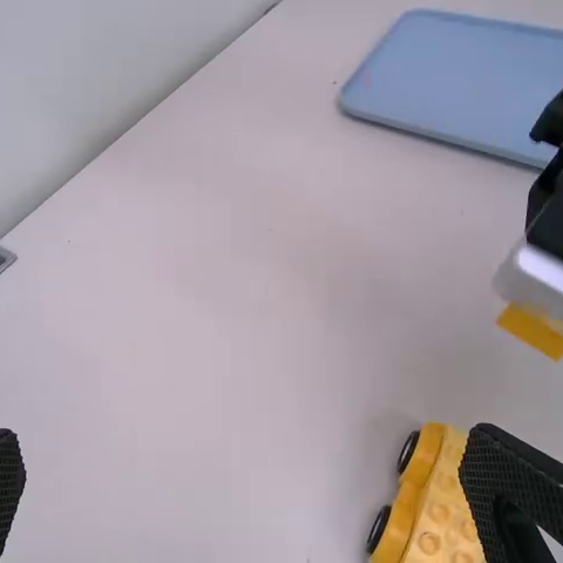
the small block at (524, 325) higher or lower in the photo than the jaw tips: higher
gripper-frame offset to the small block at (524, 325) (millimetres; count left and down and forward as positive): -134, 39, 115
